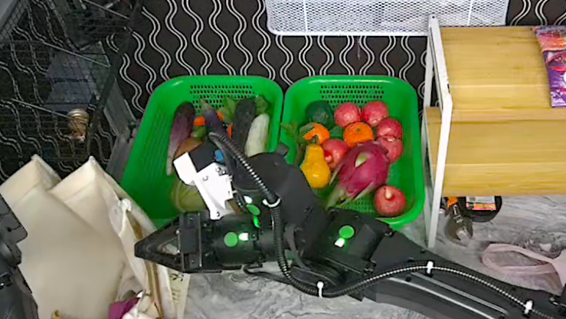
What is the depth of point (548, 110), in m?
0.79
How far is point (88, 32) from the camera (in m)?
0.94
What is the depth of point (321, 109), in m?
1.17
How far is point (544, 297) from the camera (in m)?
0.53
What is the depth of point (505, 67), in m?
0.84
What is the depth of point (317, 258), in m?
0.57
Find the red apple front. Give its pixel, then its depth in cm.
(388, 201), 103.5 cm
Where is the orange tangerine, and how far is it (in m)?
(357, 133), 1.135 m
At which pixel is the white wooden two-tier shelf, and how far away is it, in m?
(488, 114), 0.783 m
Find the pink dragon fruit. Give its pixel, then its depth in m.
(364, 166), 1.055 m
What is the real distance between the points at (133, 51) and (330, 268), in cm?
79.2
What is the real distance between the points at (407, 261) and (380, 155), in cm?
52.6
